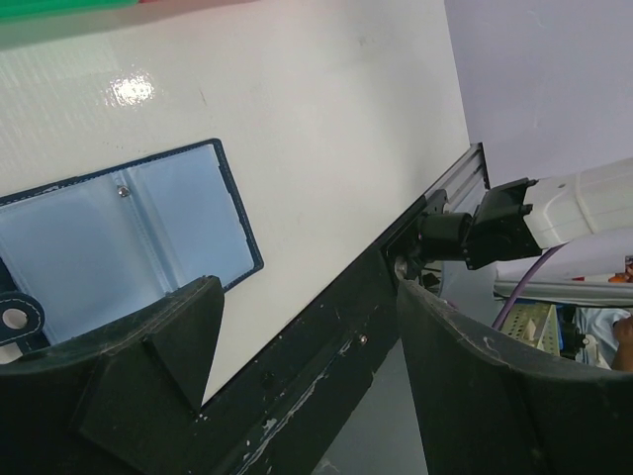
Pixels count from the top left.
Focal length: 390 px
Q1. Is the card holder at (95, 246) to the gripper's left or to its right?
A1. Left.

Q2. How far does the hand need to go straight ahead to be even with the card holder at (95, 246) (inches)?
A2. 1.8 in.

